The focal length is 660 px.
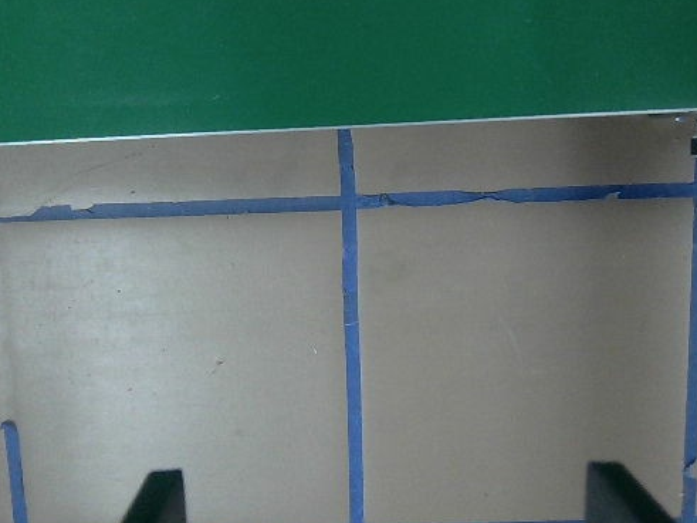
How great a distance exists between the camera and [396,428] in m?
0.474

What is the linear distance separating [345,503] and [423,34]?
32.6 cm

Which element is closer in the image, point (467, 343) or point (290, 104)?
point (290, 104)

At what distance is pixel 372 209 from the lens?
449 mm

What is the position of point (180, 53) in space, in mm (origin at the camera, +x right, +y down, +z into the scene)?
(-94, -116, 364)

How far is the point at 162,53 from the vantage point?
0.364 meters

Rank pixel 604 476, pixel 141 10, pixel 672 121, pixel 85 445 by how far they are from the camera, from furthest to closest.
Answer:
pixel 85 445
pixel 672 121
pixel 141 10
pixel 604 476

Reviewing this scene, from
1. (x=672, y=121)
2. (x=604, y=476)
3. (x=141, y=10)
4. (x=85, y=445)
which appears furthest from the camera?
(x=85, y=445)

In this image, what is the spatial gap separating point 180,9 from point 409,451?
1.077 feet

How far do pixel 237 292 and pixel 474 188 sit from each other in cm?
17.7

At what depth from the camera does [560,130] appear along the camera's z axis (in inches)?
17.33

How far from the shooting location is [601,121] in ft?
1.441

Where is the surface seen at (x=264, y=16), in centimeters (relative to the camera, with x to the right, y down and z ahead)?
(-4.6, -13.6, 36.1)

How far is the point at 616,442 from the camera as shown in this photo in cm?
47.6

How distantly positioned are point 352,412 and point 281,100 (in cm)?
22.7

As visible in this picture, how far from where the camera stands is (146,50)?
1.193 feet

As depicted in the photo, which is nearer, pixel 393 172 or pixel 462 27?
pixel 462 27

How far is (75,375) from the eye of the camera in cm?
46.7

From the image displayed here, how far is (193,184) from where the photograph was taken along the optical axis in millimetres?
446

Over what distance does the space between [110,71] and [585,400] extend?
37.8 cm

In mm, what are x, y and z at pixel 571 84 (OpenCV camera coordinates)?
(123, -98, 366)

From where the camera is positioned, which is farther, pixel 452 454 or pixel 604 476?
pixel 452 454

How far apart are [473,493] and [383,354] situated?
0.122m
